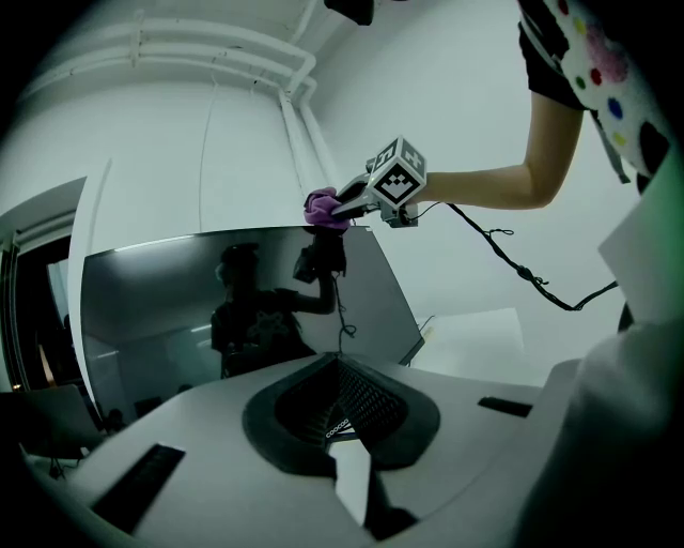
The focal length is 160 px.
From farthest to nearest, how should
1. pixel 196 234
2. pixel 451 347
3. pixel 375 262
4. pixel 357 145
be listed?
pixel 357 145, pixel 451 347, pixel 375 262, pixel 196 234

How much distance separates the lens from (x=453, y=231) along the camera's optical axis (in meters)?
0.726

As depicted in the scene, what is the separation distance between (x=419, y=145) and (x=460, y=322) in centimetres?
101.0

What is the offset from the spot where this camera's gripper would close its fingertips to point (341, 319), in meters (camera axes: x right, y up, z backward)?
(-0.004, -0.034, -0.181)

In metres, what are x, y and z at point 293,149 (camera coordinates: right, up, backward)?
(-0.297, 0.793, -0.870)

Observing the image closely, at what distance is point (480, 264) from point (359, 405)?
911 mm

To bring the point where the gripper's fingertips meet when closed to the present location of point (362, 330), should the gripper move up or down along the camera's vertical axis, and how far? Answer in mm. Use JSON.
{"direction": "down", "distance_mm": 61}

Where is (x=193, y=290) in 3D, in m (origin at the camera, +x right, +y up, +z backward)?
(-0.202, -0.025, -0.179)

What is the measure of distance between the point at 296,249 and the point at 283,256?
1.20 inches

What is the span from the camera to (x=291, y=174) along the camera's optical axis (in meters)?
0.853

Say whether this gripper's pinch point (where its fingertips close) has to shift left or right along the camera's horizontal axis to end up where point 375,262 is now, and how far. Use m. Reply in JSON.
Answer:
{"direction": "right", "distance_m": 0.086}

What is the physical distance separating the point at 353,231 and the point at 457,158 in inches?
32.35

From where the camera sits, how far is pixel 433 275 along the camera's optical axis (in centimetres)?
81.8

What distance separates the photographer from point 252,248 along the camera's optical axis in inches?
9.96

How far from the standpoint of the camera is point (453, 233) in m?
0.727

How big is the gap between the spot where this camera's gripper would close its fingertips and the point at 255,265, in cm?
20.8

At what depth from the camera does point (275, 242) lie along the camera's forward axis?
28.1 centimetres

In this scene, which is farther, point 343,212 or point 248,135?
point 248,135

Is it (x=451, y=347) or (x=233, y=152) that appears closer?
(x=451, y=347)

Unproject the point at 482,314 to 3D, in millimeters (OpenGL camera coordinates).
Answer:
(698, -204, -623)

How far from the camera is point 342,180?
1.009 m

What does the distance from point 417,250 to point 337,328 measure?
768 millimetres

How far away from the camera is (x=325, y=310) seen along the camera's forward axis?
282 mm

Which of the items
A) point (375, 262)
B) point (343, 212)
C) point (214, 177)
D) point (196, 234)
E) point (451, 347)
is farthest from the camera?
point (214, 177)

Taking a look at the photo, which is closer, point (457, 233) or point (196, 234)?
point (196, 234)

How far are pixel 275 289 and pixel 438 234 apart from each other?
85.9 cm

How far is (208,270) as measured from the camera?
0.200m
